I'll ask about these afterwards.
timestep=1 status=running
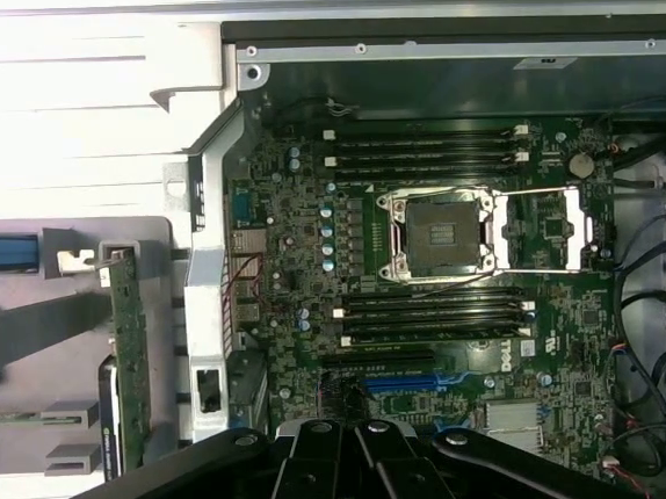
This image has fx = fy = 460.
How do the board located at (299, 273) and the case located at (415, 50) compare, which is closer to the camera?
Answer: case
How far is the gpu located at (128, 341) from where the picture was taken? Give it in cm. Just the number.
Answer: 30.6
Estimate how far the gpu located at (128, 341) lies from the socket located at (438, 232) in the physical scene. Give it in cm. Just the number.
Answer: 24.2
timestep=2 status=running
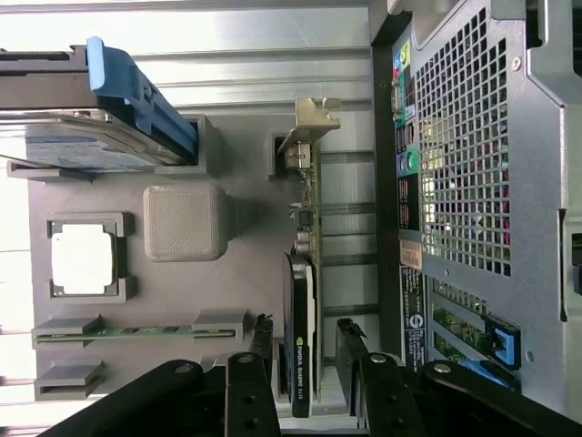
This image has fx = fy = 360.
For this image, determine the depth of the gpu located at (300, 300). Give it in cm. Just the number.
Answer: 19.6
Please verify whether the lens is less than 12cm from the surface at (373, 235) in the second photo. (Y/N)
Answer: N
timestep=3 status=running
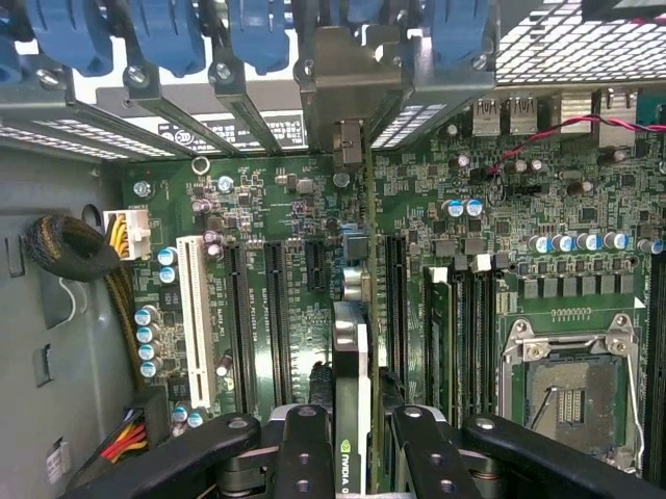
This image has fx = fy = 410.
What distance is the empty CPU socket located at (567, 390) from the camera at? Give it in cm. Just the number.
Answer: 22.3
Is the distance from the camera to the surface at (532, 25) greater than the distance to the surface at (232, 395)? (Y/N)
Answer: N
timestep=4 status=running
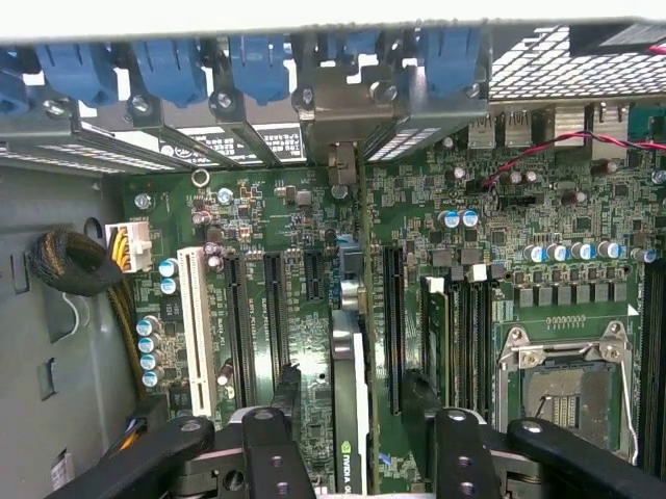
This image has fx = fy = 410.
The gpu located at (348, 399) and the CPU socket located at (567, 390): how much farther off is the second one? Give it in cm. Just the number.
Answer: 7.6
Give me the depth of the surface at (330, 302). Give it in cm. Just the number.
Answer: 21.7
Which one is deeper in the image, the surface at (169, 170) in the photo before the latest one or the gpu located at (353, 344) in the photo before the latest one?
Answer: surface at (169, 170) in the photo before the latest one
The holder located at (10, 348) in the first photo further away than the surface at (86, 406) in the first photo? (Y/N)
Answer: N
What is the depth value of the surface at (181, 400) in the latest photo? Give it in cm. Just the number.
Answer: 21.6
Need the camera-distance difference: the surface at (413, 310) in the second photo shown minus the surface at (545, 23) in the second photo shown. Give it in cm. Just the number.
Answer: 14.0
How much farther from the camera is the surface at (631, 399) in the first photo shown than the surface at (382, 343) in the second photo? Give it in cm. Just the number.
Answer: 11.4
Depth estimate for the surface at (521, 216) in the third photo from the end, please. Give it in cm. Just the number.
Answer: 12.8
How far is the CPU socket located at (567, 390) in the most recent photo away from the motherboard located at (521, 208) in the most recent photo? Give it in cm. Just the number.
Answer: 10.5
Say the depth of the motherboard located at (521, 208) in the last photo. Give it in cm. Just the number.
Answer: 21.5
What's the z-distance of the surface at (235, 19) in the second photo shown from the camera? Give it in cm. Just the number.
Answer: 27.0
